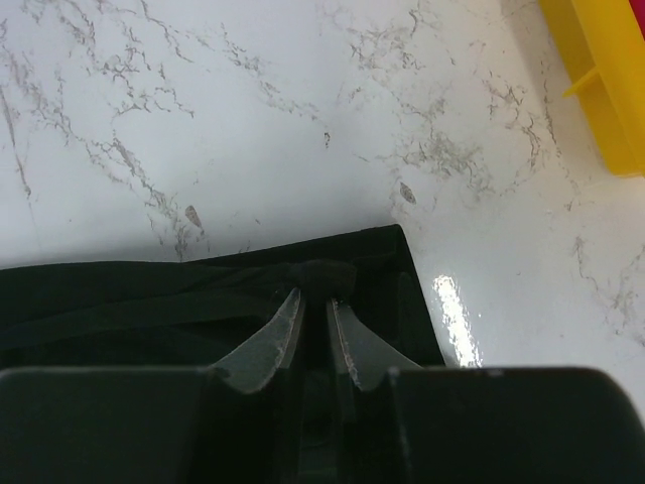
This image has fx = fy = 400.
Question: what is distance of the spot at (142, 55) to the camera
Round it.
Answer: 24 cm.

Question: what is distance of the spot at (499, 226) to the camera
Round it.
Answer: 21 cm.

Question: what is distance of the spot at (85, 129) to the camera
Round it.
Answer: 25 cm.

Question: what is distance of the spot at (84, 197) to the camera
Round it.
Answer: 25 cm.

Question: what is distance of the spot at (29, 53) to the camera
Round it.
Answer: 26 cm.

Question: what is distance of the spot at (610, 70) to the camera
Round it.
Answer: 15 cm.

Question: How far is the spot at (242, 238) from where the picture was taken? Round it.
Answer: 24 cm.

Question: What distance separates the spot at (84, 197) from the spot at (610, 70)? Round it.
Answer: 29 cm.

